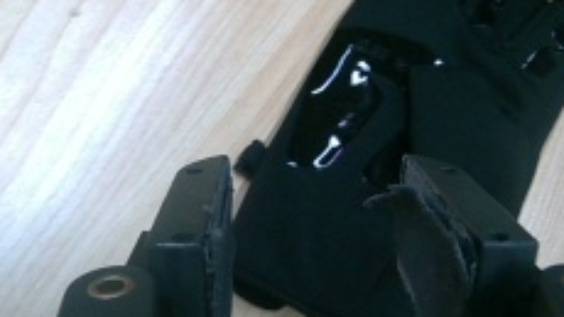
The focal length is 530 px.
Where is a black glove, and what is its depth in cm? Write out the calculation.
Pixel: (442, 74)
Opposite edges: (307, 78), (523, 191)
Size in pixels = sqrt((523 - 307)^2 + (191 - 78)^2) = 244 px
Physical size ≈ 9.1 cm
Distance = focal length * physical size / size in pixels = 530 * 9.1 / 244 = 19.8 cm
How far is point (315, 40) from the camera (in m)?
0.223
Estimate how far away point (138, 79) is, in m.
0.205
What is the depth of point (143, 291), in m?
0.075
